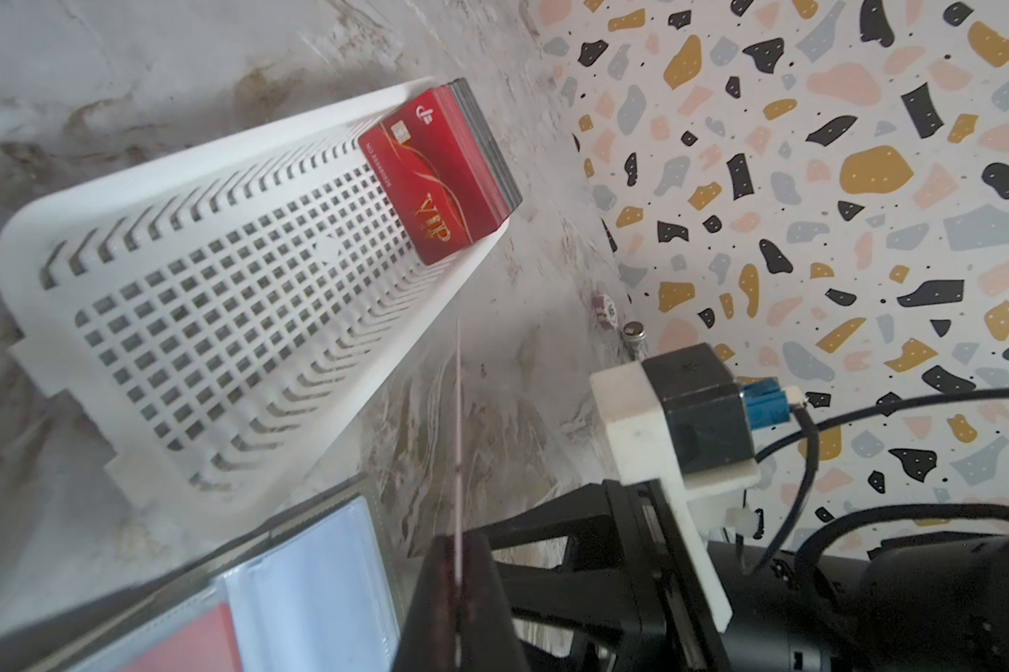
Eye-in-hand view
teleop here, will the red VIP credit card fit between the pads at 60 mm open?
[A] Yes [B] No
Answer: [B] No
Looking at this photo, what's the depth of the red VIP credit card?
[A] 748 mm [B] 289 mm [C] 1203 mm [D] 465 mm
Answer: [B] 289 mm
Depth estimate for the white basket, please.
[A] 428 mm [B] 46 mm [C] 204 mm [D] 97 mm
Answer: [C] 204 mm
